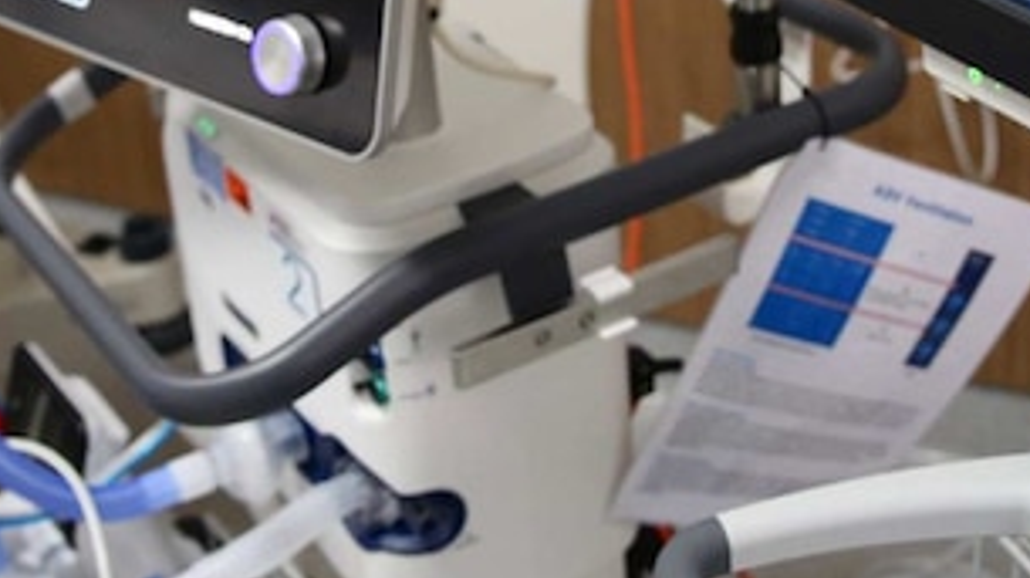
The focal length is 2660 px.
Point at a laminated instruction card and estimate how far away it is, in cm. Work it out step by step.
Location: (839, 329)
Edges: (619, 518), (994, 190)
Size in the image = sqrt((994 - 619)^2 + (518 - 190)^2) = 498 px
Actual size: about 29.3 cm
Distance from the camera = focal length * actual size / size in the image = 2660 * 29.3 / 498 = 156.5 cm
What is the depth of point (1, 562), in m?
1.691
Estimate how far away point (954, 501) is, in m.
1.221
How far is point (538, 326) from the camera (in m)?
1.547
